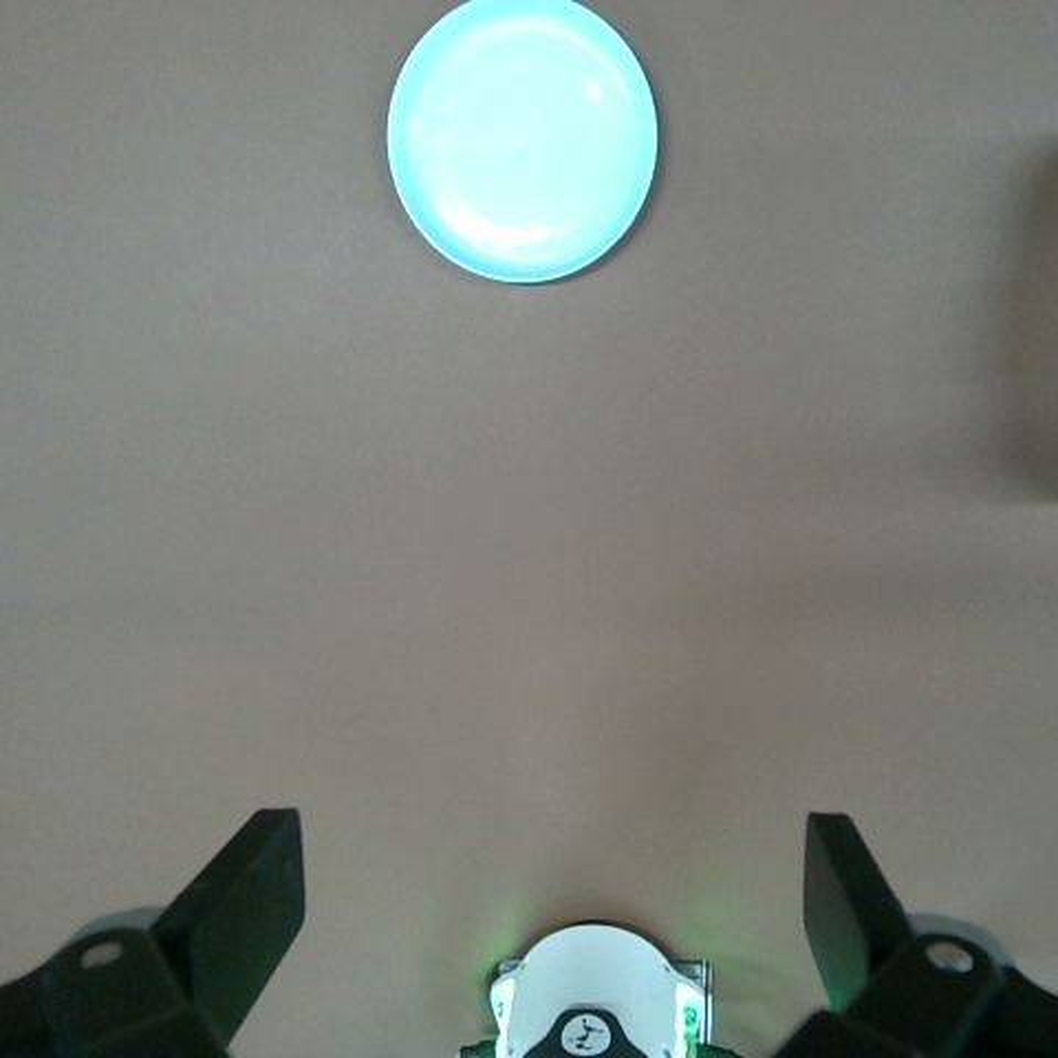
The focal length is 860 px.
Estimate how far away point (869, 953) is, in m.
0.11
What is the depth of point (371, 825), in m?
0.73
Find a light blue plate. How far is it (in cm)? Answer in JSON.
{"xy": [523, 120], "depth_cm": 58.5}
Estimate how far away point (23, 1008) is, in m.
0.10
